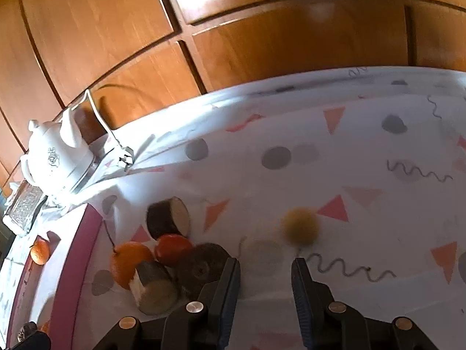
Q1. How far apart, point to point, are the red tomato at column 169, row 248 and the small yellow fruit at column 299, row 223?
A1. 9.8 centimeters

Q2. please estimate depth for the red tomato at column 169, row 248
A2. 15.4 centimeters

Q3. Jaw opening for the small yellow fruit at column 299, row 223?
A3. 2.8 centimeters

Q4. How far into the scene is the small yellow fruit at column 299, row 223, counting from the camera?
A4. 16.4 centimeters

